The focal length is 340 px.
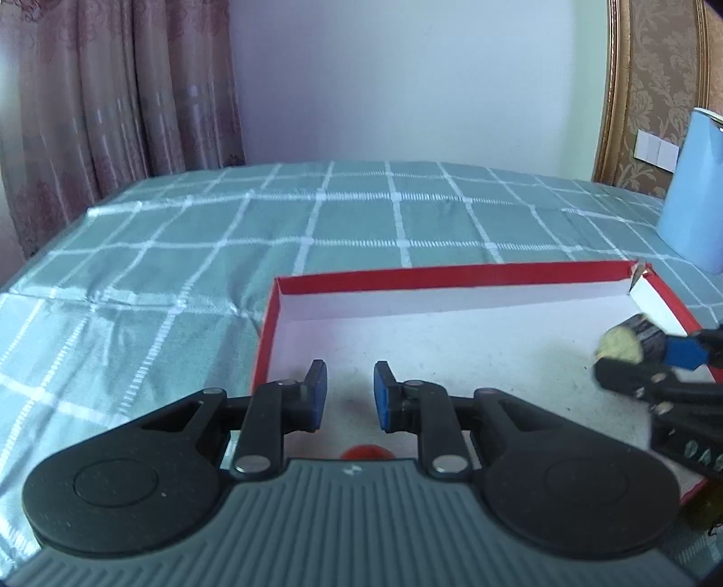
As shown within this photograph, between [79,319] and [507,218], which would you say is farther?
[507,218]

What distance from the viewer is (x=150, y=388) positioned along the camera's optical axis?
17.8 centimetres

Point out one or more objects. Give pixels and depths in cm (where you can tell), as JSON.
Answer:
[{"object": "yellowish fruit", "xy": [705, 510]}, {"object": "light blue kettle", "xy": [696, 194]}, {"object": "red-rimmed white tray", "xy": [452, 273], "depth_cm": 22.5}, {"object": "small red fruit", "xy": [366, 452]}]

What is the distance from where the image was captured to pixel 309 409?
0.099m

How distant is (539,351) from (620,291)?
132mm

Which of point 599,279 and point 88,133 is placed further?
point 88,133

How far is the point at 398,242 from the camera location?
31.9cm

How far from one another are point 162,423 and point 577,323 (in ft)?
0.876

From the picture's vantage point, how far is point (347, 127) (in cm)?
104.3

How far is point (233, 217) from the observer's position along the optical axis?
1.202 ft

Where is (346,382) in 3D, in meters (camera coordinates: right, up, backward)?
(-0.004, -0.055, -0.187)

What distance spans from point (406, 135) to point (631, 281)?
91.5 centimetres

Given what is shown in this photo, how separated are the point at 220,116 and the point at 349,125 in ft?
1.610

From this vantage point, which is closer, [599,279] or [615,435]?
[615,435]

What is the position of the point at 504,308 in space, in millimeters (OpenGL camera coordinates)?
(113, -16, -234)

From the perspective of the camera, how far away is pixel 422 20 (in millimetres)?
769

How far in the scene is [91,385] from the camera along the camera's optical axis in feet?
0.568

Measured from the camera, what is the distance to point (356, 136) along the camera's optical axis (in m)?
1.053
